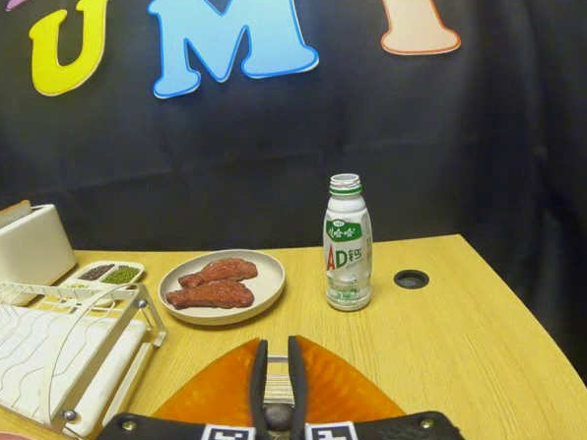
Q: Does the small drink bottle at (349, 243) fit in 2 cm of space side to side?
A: No.
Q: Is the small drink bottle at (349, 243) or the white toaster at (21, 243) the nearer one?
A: The small drink bottle.
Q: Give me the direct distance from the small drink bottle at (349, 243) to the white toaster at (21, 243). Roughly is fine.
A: 57 cm.
